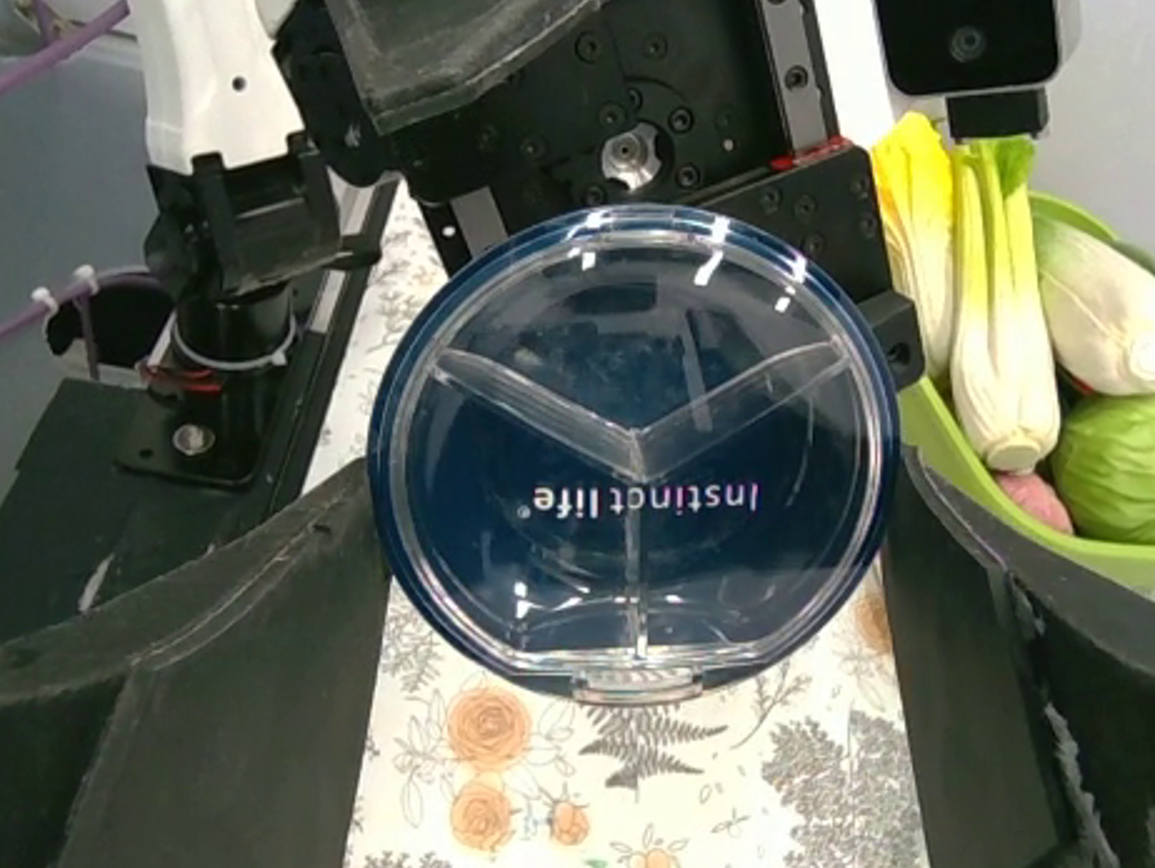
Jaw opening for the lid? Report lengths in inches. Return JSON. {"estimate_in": 2.8}
